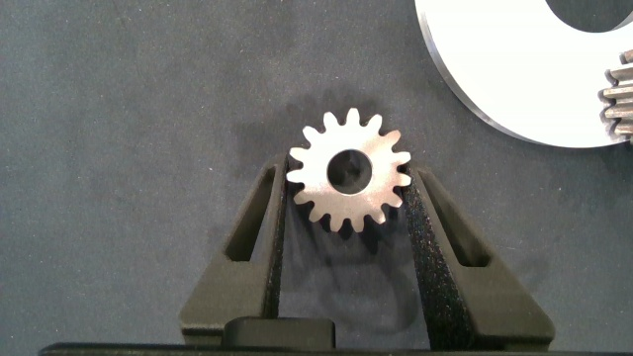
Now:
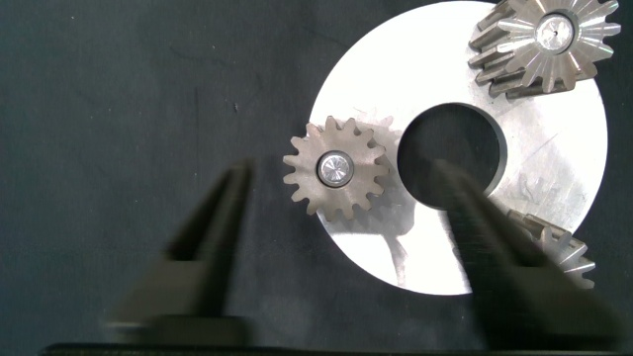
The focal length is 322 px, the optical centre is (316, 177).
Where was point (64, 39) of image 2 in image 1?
out of view
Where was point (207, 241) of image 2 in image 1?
on the gripper
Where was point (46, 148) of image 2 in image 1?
out of view
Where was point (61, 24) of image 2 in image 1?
out of view
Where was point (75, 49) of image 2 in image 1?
out of view
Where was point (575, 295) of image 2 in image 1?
on the gripper
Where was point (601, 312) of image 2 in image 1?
on the gripper
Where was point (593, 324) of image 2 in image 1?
on the gripper
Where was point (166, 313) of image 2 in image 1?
on the gripper
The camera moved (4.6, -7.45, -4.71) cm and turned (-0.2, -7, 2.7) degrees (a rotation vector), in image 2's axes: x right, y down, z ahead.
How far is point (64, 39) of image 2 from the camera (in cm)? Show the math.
Same point in image 1: out of view, so can't triangulate
Depth ≈ 16.0 cm
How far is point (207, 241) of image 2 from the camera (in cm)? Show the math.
Same point in image 1: it moves with the camera, so can't triangulate
Depth ≈ 8.4 cm
